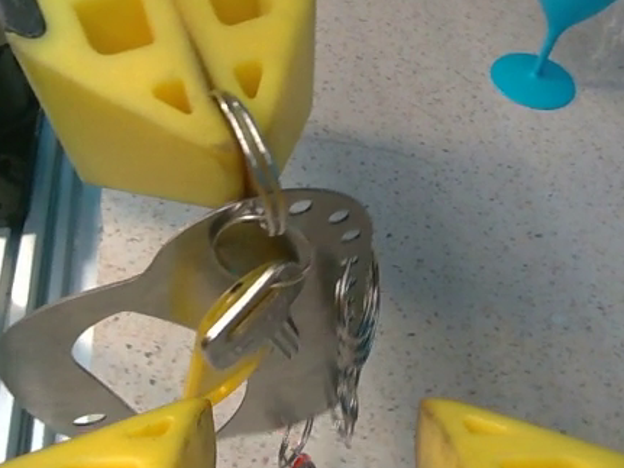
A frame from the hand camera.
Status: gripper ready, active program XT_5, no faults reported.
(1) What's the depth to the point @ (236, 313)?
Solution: 9.9 centimetres
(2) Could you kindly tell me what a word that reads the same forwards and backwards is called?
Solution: A palindrome
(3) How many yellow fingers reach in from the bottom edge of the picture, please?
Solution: Two
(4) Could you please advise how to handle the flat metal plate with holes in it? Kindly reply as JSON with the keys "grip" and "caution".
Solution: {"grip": "Pinch a clear part of the plate's flat edge, away from the rings and chain", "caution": "Lift slowly so the attached rings and chain do not snag"}
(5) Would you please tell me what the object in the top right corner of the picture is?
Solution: A blue stemmed goblet
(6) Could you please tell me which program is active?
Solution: XT_5
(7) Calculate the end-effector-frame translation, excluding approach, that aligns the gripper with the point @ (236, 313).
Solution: Left 1.4 centimetres, up 1.3 centimetres
